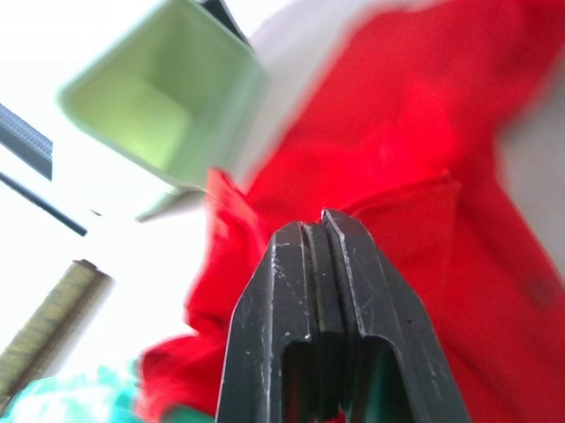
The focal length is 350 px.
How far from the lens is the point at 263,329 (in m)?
0.06

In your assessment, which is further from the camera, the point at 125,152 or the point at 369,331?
the point at 125,152

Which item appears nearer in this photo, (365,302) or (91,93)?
(365,302)

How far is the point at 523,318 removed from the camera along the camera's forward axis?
11.1 cm

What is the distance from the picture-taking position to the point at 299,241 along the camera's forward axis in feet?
0.24

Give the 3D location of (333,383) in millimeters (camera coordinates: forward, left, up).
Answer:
(61, -9, -31)

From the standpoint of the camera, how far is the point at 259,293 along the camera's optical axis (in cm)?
6.2

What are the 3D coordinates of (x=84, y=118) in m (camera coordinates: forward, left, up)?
(0.305, 0.176, 0.082)

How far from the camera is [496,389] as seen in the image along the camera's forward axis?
0.10 meters

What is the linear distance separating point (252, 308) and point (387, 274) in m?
0.03

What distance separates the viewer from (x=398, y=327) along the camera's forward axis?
57 mm

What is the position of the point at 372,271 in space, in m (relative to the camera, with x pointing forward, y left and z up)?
(0.066, -0.017, -0.012)

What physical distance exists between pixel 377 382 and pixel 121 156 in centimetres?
31.4

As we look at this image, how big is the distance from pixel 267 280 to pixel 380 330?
0.02 meters

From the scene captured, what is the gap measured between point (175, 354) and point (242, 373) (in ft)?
0.31

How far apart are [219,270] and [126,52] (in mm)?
297

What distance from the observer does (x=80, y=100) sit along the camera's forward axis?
11.73 inches

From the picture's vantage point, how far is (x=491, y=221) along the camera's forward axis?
13.1 centimetres

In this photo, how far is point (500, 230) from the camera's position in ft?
0.42
